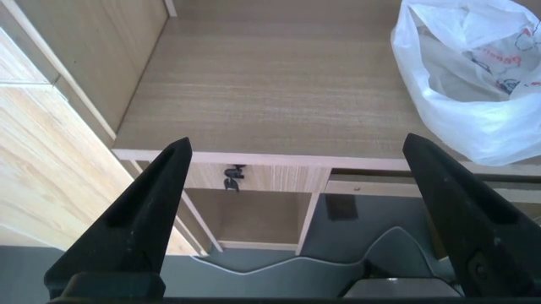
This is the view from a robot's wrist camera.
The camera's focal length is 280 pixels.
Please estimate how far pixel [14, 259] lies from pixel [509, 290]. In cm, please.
140.3 cm
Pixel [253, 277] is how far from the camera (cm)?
94.7 cm
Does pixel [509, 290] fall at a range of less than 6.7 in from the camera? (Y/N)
Y
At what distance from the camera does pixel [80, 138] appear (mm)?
374 mm
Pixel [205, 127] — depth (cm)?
40.0 cm
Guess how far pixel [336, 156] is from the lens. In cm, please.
37.2 cm
